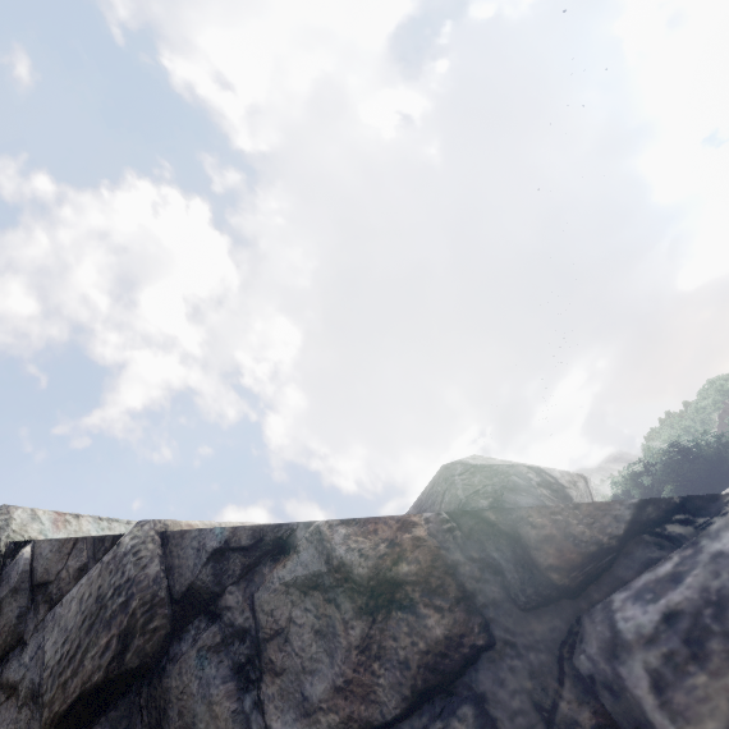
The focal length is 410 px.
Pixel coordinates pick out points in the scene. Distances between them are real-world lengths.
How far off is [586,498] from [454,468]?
0.34 m

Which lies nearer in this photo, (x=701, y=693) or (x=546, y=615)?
(x=701, y=693)

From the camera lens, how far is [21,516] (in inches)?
87.3

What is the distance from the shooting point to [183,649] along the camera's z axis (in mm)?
1211

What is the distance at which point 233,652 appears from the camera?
111 centimetres

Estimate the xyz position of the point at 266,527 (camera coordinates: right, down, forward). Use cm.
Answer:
(-30, 50, 122)

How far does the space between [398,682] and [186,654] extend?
714 mm

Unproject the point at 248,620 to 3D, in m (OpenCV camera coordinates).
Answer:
(-0.33, 0.73, 1.13)

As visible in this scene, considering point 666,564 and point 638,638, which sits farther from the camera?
point 666,564

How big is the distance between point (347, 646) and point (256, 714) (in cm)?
32

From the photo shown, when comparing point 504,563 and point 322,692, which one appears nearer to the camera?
point 504,563

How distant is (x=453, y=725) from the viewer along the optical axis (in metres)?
0.79

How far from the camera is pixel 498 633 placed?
814mm

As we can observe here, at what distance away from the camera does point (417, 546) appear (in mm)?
965

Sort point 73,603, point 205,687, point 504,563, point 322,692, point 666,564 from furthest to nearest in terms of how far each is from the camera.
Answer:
point 73,603, point 205,687, point 322,692, point 504,563, point 666,564

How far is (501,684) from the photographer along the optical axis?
2.55ft

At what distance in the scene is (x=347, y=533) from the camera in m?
1.07

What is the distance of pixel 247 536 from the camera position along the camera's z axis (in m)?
1.25

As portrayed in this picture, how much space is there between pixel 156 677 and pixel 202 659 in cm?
21

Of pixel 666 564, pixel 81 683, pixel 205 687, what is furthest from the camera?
pixel 81 683

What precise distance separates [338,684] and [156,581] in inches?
29.8

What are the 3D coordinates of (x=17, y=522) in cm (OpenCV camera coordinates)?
(-191, 88, 219)

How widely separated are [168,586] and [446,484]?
999 mm
